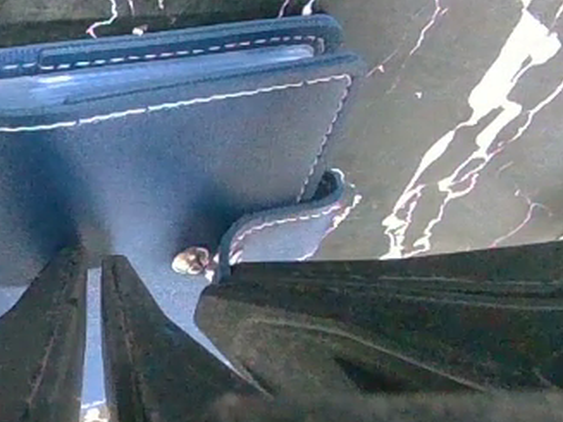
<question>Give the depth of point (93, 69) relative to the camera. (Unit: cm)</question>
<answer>around 12.1 cm</answer>
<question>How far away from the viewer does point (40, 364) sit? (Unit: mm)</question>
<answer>around 86 mm</answer>
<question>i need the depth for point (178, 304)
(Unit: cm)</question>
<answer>around 17.3 cm</answer>
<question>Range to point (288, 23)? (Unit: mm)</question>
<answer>around 136 mm</answer>
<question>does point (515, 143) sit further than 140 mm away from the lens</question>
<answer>yes</answer>
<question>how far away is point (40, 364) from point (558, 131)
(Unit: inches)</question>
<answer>around 6.7 in</answer>
